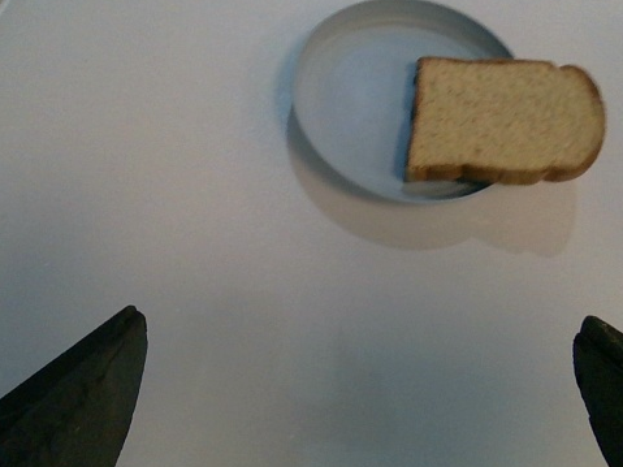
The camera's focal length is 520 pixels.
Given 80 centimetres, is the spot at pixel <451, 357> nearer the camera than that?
Yep
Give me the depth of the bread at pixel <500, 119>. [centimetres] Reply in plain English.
The distance between the lens and the bread at pixel <500, 119> is 38.3 centimetres.
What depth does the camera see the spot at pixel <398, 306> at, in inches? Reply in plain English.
The spot at pixel <398, 306> has a depth from the camera of 14.4 inches.
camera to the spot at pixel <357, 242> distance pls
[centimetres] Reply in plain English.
The camera sees the spot at pixel <357, 242> at a depth of 38.1 centimetres.
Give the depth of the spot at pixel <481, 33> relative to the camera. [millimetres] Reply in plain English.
The depth of the spot at pixel <481, 33> is 445 millimetres.
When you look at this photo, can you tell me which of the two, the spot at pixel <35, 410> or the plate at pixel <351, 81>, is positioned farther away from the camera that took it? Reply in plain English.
Looking at the spot at pixel <35, 410> and the plate at pixel <351, 81>, the one further back is the plate at pixel <351, 81>.
